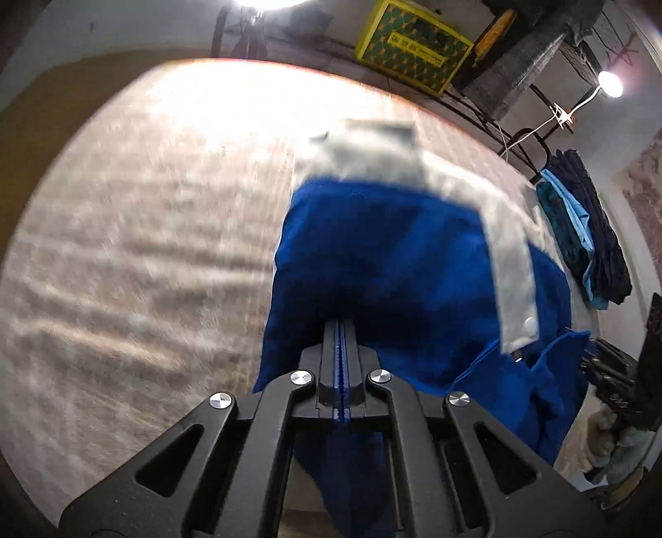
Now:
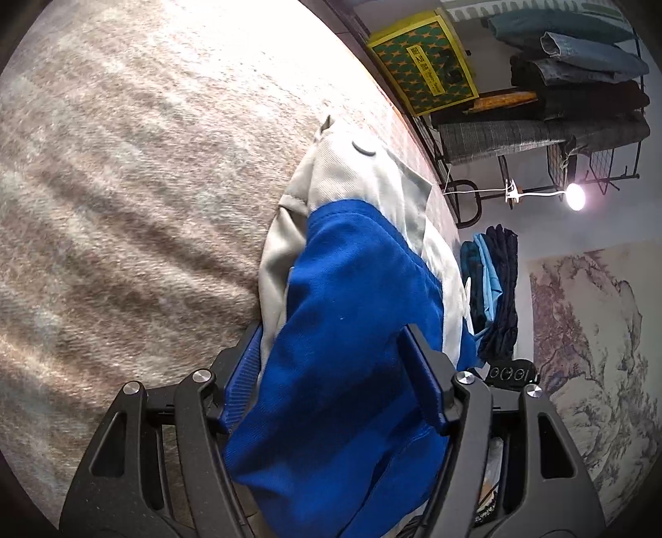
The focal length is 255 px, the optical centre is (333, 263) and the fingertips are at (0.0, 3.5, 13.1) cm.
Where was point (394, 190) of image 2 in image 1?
[364, 151]
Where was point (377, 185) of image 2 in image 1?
[334, 160]
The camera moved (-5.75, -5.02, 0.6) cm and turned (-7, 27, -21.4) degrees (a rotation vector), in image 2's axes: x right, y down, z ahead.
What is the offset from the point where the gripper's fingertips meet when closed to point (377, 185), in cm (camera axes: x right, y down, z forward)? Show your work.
In image 1: (334, 160)
Lens distortion: small
Corrected for the turn = (334, 160) rotated by (7, -27, 21.4) degrees = (256, 96)
Parallax in x = 256 − 377 = -121 px
Pixels from centre = 256 − 333 = -77 px
Depth = (focal length × move right − pixels from centre × move ahead) ÷ parallax = (255 × (-5.75) − (-77) × 0.6) ÷ (-121) = (-1466.25 − (-46.2)) ÷ (-121) = -1420.05 ÷ (-121) = 11.7 cm
Right of the camera ≈ 2.1 cm
Down from the camera ≈ -3.8 cm
Offset = (right, down, depth) − fingertips = (2.1, -3.8, 11.7) − (0.0, 3.5, 13.1) = (2.1, -7.3, -1.4) cm
Between the fingers? no
